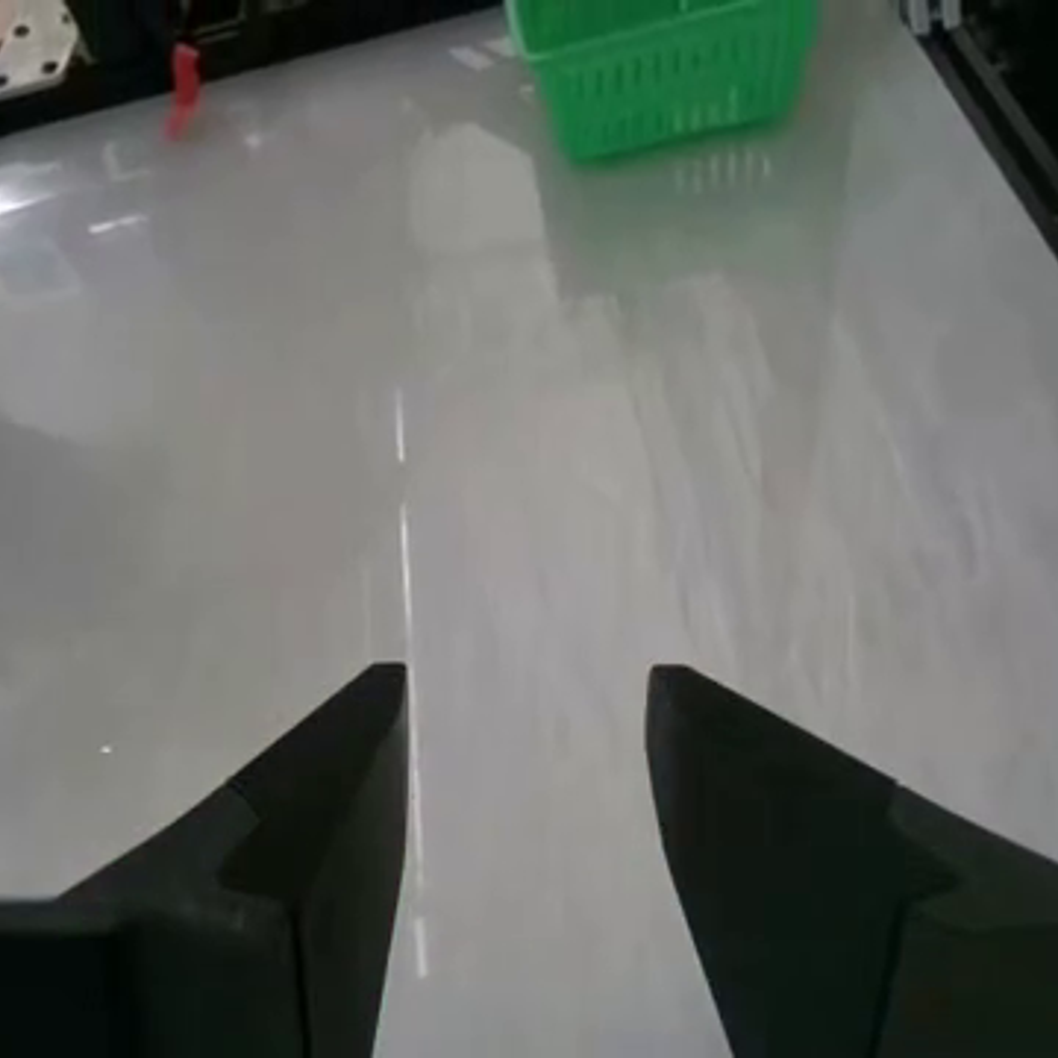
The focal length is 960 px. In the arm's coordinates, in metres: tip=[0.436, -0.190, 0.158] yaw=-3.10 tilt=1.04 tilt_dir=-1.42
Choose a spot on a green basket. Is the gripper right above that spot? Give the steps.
Green basket: at (659, 72)
Spot straight below the gripper: (597, 1004)
Gap right in the image ≈ 0.055 m
Gap up in the image ≈ 0.294 m
Image right, in the arm's axes = (cos(yaw), sin(yaw)) = (cos(-3.10), sin(-3.10)) = (-0.999, -0.042)
Image up, in the arm's axes = (-sin(yaw), cos(yaw)) = (0.042, -0.999)
Move = gap right × image right + gap up × image up = 0.055 × (-0.999, -0.042) + 0.294 × (0.042, -0.999) = (-0.043, -0.296) m
New position = tip + move = (0.436, -0.190) + (-0.043, -0.296) = (0.393, -0.486) m
Length of the move = √((-0.043)² + (-0.296)²) = 0.299 m
Lined up (within 0.02 m)? 0.299 ≥ 0.02, so no
